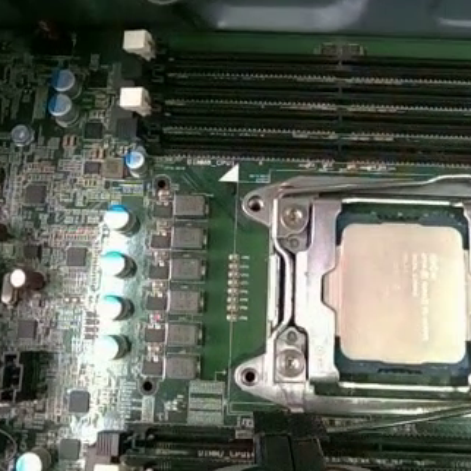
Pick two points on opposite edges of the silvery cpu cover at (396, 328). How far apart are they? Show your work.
Actual span: about 7.6 cm
Endpoints: (394, 180), (398, 421)
Span in pixels = sqrt((398 - 394)^2 + (421 - 180)^2) = 241 px
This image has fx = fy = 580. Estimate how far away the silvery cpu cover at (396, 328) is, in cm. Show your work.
Depth = focal length * actual span / span in pixels = 580 * 7.6 / 241 = 18.3 cm
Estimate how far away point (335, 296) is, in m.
0.18
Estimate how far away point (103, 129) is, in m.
0.20
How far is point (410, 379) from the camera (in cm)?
18.2
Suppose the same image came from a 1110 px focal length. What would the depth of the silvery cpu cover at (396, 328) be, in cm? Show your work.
Depth = focal length * actual span / span in pixels = 1110 * 7.6 / 241 = 35.0 cm
